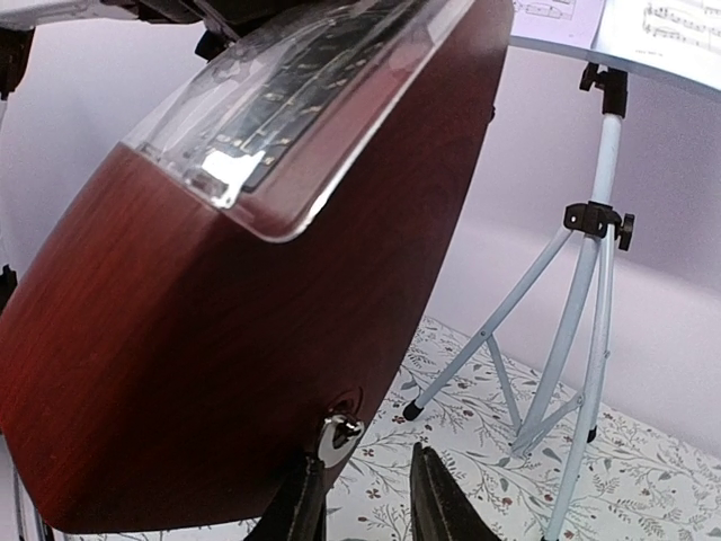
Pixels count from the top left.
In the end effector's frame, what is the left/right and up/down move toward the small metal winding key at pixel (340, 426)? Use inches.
Move 0.3 inches to the left and 0.4 inches up.
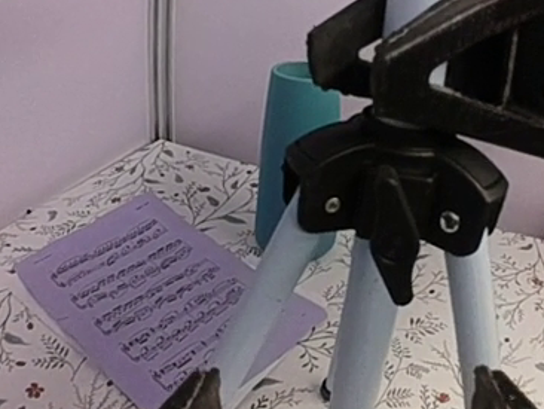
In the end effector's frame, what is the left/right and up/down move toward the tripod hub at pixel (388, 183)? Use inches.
Move 0.4 inches to the right and 1.0 inches up.
